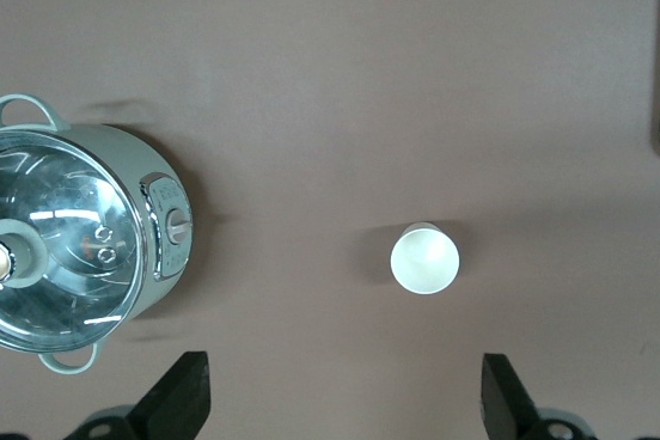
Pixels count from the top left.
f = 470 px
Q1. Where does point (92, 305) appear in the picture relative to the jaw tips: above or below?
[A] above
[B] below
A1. A

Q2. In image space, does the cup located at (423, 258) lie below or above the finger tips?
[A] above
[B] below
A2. A

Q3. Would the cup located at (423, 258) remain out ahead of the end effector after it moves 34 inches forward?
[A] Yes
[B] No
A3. B

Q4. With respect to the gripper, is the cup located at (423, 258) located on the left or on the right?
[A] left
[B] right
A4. B

